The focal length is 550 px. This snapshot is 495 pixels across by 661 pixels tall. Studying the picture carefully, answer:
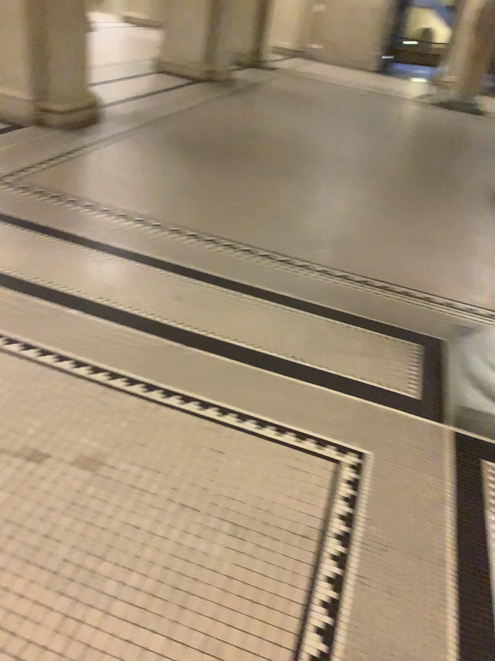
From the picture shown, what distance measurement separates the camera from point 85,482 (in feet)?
5.72

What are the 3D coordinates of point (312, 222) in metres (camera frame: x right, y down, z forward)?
(0.48, -0.75, 4.05)

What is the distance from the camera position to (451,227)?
178 inches

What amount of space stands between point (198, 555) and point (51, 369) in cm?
101

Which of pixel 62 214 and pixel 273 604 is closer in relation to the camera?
pixel 273 604

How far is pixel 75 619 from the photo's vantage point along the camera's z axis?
138cm

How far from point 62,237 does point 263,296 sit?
49.7 inches

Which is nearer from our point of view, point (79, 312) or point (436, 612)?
point (436, 612)

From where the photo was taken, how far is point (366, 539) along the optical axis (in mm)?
1728

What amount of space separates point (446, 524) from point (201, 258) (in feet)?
6.61

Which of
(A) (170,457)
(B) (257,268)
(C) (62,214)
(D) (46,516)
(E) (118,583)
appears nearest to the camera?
(E) (118,583)

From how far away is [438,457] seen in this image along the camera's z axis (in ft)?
6.91

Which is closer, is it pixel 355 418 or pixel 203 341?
pixel 355 418

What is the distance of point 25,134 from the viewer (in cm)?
497

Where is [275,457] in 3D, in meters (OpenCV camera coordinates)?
(0.11, 0.48, 1.98)

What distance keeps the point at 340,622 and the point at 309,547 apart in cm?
24

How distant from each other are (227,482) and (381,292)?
5.91 feet

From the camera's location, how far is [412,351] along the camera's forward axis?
2738mm

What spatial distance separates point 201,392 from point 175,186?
2.47m

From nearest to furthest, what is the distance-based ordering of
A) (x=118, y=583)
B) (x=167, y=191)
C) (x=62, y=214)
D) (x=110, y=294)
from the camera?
1. (x=118, y=583)
2. (x=110, y=294)
3. (x=62, y=214)
4. (x=167, y=191)

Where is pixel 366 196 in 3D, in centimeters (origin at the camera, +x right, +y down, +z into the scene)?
(105, -111, 480)

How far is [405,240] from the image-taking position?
4.07 meters

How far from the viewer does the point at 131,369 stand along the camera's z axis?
7.48 feet
